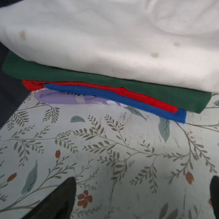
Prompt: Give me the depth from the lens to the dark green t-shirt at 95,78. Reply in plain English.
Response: About 16.9 cm.

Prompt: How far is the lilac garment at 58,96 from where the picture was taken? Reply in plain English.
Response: Around 22.7 cm.

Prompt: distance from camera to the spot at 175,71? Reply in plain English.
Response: Depth: 11.8 cm.

